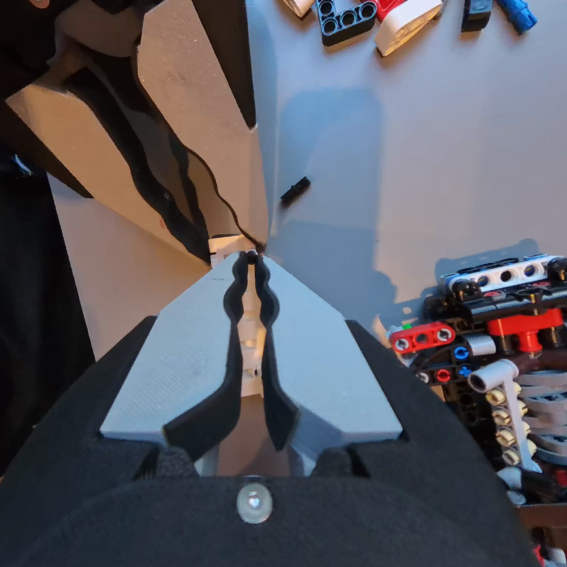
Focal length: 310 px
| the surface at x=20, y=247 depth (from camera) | 0.202 metres |
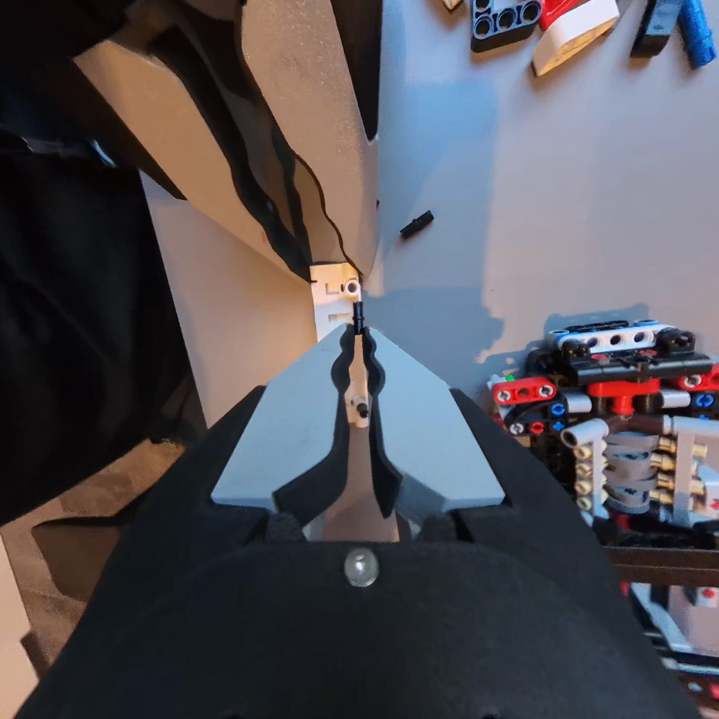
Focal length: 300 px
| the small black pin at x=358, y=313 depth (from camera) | 0.148 metres |
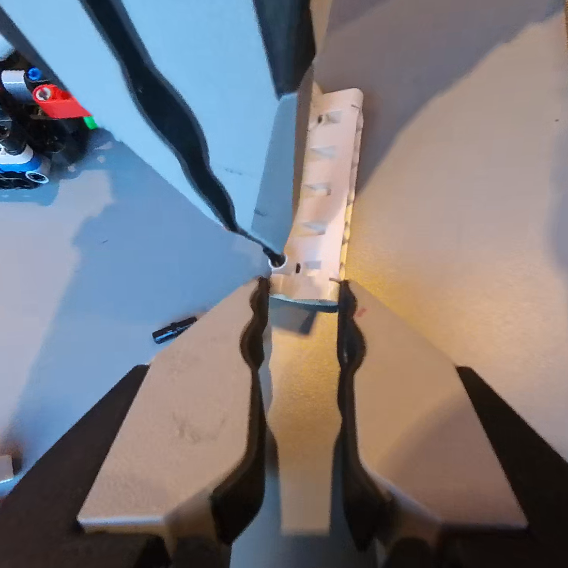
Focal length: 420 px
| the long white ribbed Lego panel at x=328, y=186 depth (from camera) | 0.163 metres |
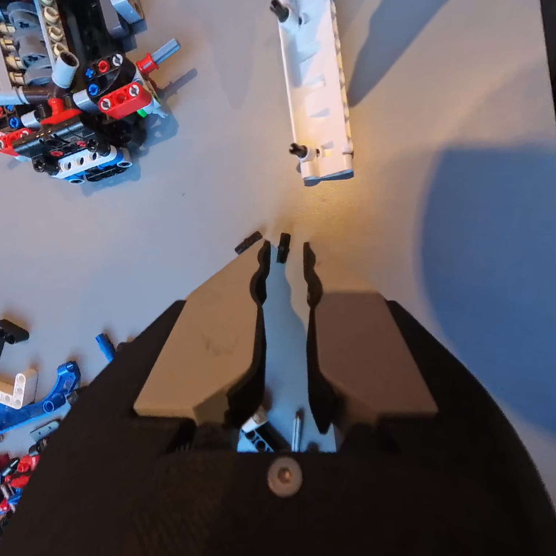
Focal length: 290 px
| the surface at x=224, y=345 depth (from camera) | 0.080 metres |
